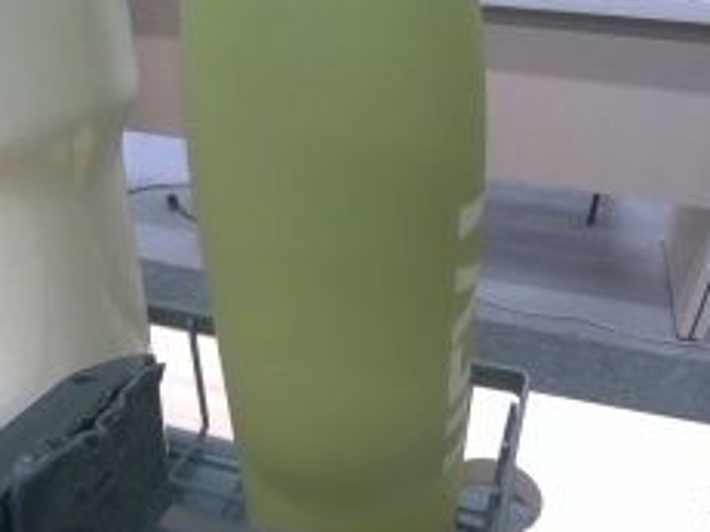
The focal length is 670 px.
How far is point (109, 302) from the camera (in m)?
0.200
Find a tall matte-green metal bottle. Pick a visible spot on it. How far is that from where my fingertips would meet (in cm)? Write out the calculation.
Where the fingertips would meet: pixel (433, 377), depth ≈ 11.2 cm
Tall matte-green metal bottle: pixel (336, 259), depth ≈ 13.9 cm
Forward = object depth − fingertip depth = 13.9 − 11.2 = 2.7 cm
Right of the fingertips ≈ -1.8 cm
Down from the fingertips ≈ -2.3 cm
Total distance = √(forward² + right² + down²) = √(2.7² + (-1.8)² + (-2.3)²) = 4.0 cm
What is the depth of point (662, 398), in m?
1.420
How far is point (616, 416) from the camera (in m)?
0.373
